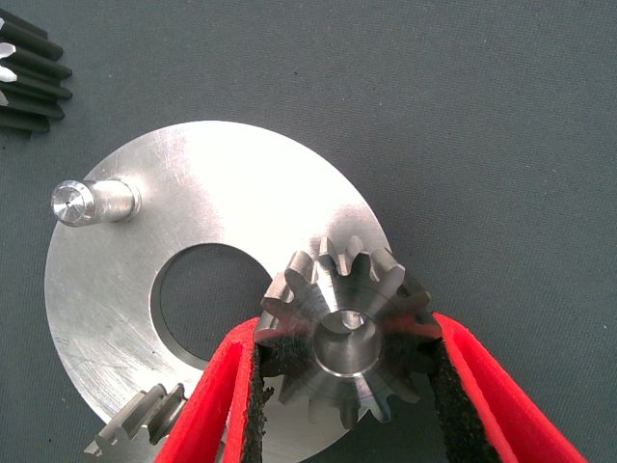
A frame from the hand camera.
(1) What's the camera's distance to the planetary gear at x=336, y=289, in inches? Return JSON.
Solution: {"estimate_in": 3}
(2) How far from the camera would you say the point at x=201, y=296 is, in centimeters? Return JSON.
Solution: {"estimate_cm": 15}
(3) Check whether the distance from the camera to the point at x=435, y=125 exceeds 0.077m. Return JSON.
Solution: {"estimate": true}
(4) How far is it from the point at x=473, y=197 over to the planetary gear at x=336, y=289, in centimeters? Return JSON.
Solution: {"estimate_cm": 8}
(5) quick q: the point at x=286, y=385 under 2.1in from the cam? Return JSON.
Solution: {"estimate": false}
